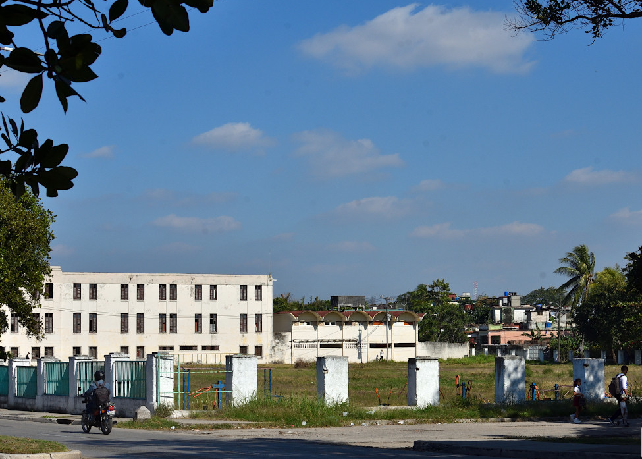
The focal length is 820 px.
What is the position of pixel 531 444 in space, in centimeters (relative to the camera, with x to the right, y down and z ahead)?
(429, 438, 1649)

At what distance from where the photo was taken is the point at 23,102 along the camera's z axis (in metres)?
3.75

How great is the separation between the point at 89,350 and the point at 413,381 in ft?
183

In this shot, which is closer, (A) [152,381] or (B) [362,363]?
(A) [152,381]

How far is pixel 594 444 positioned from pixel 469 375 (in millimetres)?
36326

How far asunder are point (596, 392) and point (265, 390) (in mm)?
11696

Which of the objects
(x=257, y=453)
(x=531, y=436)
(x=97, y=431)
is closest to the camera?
(x=257, y=453)

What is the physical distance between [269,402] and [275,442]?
24.3 feet

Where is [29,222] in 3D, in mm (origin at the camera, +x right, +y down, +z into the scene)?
(-12806, -288, 36192)

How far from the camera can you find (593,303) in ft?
255

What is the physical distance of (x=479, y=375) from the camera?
176 ft

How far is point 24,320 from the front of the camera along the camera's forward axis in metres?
37.5

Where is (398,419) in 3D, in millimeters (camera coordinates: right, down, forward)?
(2420, 5954, 25525)

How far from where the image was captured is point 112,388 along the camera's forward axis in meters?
28.0

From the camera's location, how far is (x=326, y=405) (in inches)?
1018

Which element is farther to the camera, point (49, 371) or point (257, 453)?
point (49, 371)

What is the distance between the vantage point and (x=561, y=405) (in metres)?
27.3

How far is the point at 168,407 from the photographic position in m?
26.0

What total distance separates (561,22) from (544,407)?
1517 cm

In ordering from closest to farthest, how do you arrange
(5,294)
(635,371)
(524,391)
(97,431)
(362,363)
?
(97,431)
(524,391)
(5,294)
(635,371)
(362,363)

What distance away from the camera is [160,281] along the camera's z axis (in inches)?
3133

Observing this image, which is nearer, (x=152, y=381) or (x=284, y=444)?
(x=284, y=444)

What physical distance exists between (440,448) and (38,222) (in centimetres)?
2555
